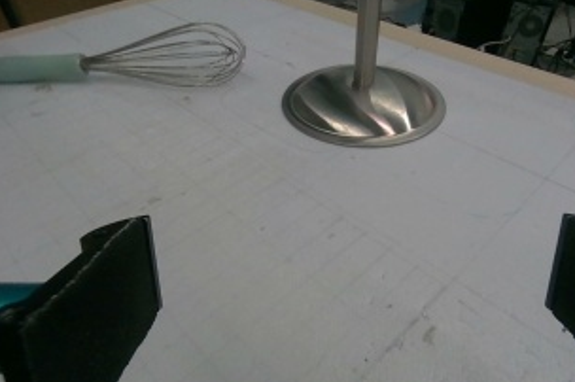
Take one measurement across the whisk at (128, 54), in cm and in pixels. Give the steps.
True size ≈ 26.8 cm
Endpoints: (19, 54), (244, 54)
Size in the image = 244 - 19 = 225 px
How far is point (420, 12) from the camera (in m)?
2.338
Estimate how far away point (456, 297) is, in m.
0.223
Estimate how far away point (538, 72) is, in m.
0.411
